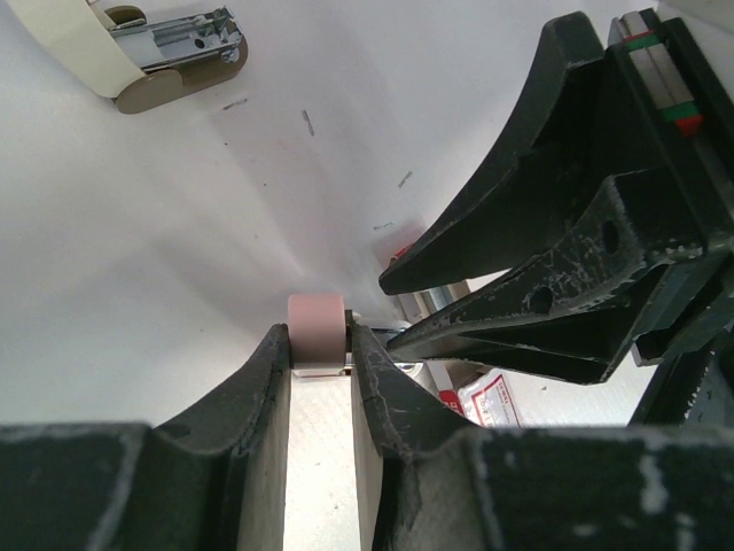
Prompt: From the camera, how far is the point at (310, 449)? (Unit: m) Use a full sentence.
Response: The z-distance from the camera to the point at (310, 449) is 0.199 m.

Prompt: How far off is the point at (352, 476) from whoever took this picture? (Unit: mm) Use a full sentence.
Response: The range from the camera to the point at (352, 476) is 208 mm.

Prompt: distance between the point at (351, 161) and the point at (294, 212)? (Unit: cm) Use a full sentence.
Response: A straight line from the point at (351, 161) to the point at (294, 212) would be 4.2 cm long.

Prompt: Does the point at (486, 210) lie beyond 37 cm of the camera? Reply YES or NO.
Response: NO

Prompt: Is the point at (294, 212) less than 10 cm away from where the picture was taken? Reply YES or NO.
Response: NO

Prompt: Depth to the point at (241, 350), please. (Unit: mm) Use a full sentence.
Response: The z-distance from the camera to the point at (241, 350) is 190 mm.

